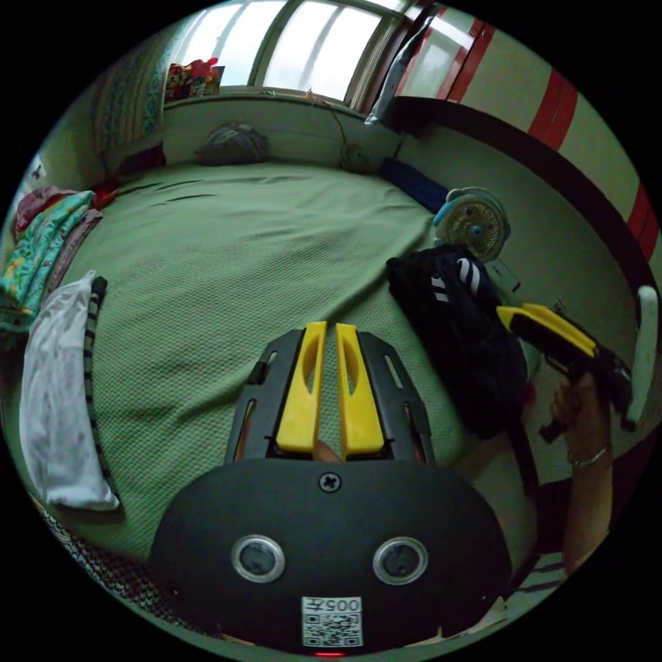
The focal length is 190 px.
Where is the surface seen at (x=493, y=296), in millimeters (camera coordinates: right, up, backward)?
(226, 55, -217)

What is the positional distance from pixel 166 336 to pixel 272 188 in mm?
592

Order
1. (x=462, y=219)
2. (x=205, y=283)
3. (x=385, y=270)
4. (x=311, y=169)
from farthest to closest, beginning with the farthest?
(x=311, y=169)
(x=462, y=219)
(x=385, y=270)
(x=205, y=283)

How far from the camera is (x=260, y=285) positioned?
10.94 inches

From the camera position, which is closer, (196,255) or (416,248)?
(196,255)

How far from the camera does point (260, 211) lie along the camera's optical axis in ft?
1.311

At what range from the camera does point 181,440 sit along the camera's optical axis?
0.149m

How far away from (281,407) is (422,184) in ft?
4.198

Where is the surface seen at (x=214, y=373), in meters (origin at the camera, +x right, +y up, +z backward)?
(-0.139, -0.043, -0.196)

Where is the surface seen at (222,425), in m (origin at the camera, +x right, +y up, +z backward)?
(-0.120, -0.096, -0.174)

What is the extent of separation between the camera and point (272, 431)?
64 millimetres

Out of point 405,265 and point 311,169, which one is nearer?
point 405,265

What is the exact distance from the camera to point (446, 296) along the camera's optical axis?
25.3 cm

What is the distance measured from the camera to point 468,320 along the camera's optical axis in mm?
226

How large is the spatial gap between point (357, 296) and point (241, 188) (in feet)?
1.841

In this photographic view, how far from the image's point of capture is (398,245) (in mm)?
441

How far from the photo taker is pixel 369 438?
0.210ft

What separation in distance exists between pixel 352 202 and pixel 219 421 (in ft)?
2.327

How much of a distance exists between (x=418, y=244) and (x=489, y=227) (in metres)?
0.262

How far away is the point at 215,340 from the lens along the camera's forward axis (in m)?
0.215

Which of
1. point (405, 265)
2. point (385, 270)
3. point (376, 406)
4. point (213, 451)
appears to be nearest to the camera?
point (376, 406)

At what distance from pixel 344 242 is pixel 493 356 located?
1.174ft
